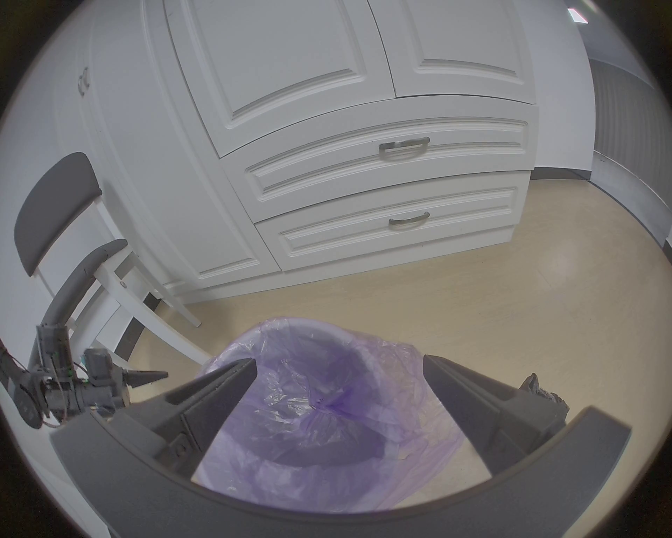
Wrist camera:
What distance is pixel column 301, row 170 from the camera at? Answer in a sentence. Looking through the camera, pixel column 301, row 170 is about 0.359 m away.
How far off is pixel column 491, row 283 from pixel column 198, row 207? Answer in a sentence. The segment joining pixel column 198, row 207 and pixel column 491, row 283 has a length of 0.838 m.
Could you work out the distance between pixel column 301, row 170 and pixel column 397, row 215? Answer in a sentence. Measured point to point, pixel column 301, row 170 and pixel column 397, row 215 are 0.255 m apart.
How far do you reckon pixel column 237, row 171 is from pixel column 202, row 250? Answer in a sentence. The estimated distance from pixel column 202, row 250 to pixel column 237, row 171 is 0.310 m.
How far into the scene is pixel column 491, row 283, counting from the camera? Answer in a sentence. The camera sees pixel column 491, row 283 at a depth of 0.408 m.
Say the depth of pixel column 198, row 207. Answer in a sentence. In camera coordinates, pixel column 198, row 207 has a depth of 0.409 m.
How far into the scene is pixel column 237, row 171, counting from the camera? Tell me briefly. Pixel column 237, row 171 is at a depth of 0.353 m.
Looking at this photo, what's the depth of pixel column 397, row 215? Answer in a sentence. The distance between the lens and pixel column 397, row 215 is 0.436 m.
